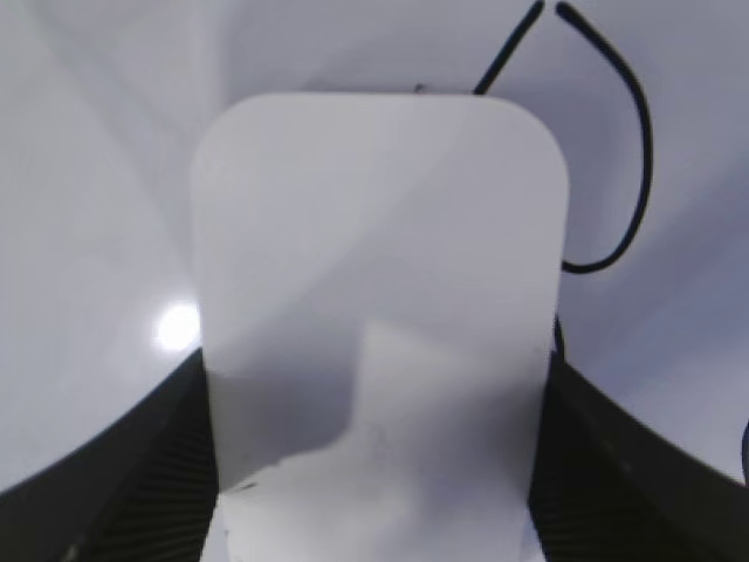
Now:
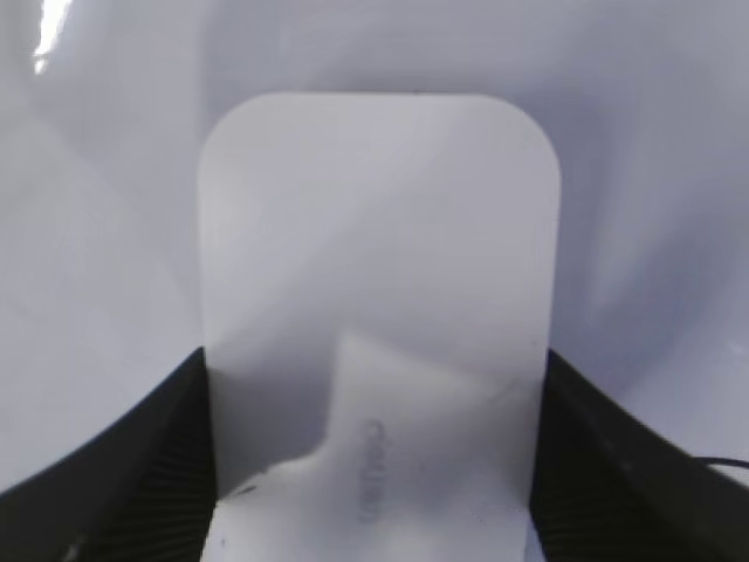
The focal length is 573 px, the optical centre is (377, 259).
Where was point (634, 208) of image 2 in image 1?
out of view
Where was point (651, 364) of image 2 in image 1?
out of view
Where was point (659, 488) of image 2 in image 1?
on the gripper
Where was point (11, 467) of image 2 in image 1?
[74, 334]
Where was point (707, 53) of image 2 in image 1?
out of view
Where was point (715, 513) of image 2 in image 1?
on the gripper
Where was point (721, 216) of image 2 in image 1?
out of view
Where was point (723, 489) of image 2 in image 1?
on the gripper
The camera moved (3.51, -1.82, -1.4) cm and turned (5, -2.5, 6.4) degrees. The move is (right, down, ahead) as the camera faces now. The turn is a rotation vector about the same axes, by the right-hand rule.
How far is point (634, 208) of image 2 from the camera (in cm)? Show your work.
Same point in image 1: out of view, so can't triangulate
Depth by eye ≈ 12.2 cm
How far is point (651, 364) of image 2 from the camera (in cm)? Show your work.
Same point in image 1: out of view, so can't triangulate
Depth by eye ≈ 13.4 cm
